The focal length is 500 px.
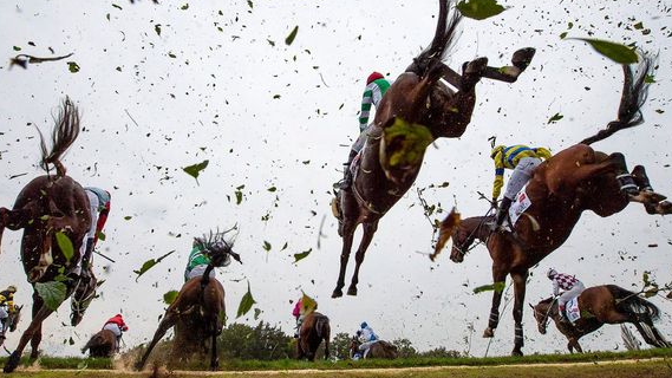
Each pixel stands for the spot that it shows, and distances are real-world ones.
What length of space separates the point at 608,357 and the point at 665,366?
1646 mm

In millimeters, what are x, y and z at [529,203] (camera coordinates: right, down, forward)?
(3060, 234, 8060)

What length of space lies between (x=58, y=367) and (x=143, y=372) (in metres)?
2.10

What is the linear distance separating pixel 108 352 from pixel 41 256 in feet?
27.3

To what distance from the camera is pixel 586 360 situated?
7.80 m

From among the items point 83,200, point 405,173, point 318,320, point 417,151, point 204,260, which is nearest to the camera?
point 417,151

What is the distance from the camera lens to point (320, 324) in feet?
44.8

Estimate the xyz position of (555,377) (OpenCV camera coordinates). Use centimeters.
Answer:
(260, 223, 601)

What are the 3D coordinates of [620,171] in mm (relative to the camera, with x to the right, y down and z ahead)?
(3866, -232, 6966)

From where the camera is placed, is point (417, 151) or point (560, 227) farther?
point (560, 227)

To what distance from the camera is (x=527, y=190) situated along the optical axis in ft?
26.8

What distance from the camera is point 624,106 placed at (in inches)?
281

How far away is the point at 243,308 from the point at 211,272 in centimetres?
507

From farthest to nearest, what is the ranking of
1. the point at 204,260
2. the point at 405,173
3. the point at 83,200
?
the point at 204,260 > the point at 83,200 > the point at 405,173

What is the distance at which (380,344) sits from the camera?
13964 mm

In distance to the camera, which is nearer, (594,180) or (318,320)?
(594,180)

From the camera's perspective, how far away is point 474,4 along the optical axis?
2.76m

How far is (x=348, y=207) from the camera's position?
7.14 metres

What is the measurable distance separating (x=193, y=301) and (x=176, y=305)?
0.29 m

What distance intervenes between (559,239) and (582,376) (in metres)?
2.73

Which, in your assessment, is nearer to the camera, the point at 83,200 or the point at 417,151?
the point at 417,151

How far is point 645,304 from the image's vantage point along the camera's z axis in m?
9.03

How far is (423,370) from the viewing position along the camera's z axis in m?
7.07
